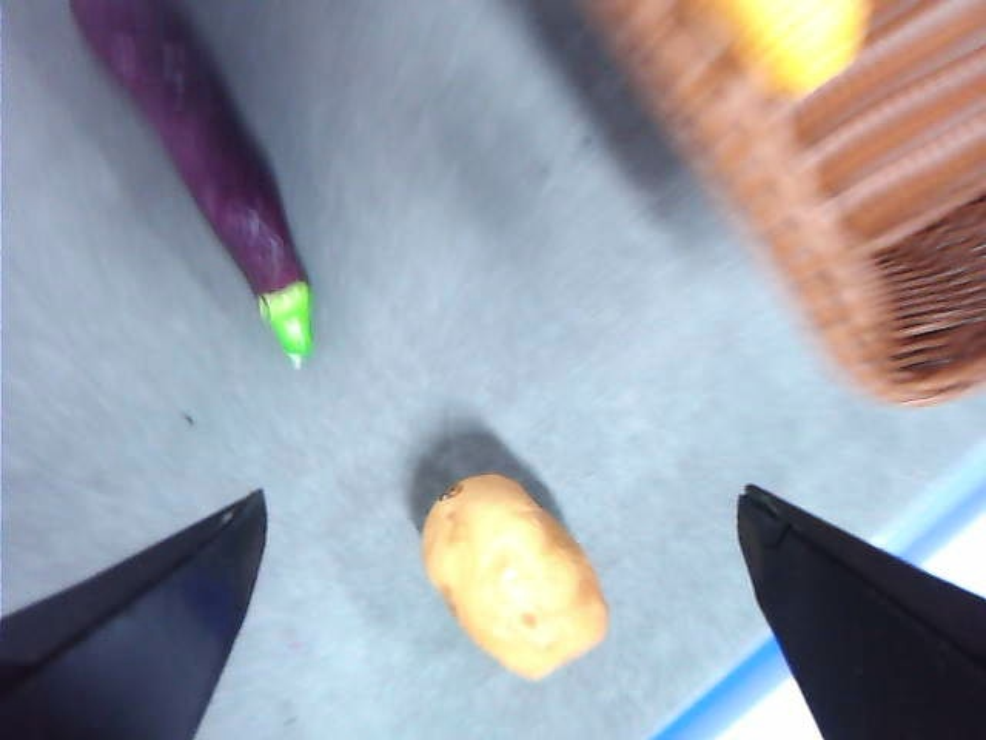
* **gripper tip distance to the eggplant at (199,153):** 21.2 cm
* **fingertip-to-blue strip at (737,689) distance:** 28.3 cm
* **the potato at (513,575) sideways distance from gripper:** 0.4 cm right
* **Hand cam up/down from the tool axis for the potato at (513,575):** Down
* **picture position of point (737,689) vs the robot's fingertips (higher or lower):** Lower
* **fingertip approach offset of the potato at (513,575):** 11.2 cm
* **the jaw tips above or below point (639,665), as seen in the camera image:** Above
